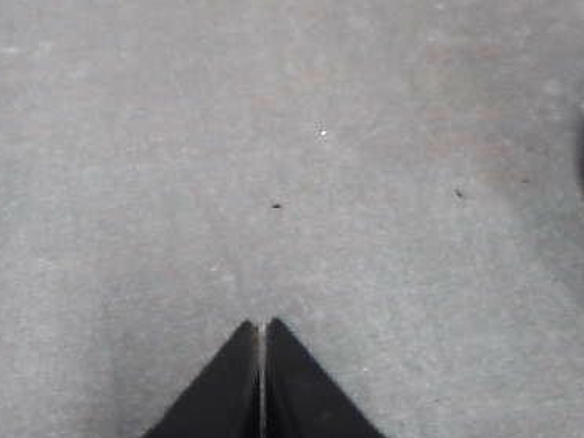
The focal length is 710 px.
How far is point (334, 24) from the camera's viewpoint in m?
0.359

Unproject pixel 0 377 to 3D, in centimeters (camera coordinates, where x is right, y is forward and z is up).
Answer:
(-9.2, 22.5, -5.0)

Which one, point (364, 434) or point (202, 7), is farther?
point (202, 7)

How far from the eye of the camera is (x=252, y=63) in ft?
1.105

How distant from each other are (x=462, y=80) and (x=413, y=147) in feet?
0.179

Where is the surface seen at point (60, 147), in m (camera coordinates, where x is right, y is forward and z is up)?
(-0.098, 0.295, 0.030)

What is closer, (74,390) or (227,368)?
(227,368)

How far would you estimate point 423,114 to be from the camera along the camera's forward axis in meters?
0.315

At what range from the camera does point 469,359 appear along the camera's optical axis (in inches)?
9.28

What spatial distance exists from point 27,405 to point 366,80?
20.2cm

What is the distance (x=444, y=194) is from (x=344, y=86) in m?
0.076

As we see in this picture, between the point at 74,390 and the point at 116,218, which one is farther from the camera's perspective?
the point at 116,218

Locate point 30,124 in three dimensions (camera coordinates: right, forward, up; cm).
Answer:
(-11.4, 30.4, 4.1)

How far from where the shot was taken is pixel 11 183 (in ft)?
0.921

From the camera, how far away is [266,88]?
32.4 centimetres

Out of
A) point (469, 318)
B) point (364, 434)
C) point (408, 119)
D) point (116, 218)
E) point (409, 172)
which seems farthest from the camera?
point (408, 119)

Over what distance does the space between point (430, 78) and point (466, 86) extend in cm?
1.7

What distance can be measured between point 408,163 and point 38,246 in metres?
0.150

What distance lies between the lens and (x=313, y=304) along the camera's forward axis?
24.7 cm

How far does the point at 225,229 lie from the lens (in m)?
0.269

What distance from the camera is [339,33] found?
354 millimetres

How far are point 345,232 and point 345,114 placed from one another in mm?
68

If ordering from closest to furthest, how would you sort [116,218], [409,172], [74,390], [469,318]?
1. [74,390]
2. [469,318]
3. [116,218]
4. [409,172]
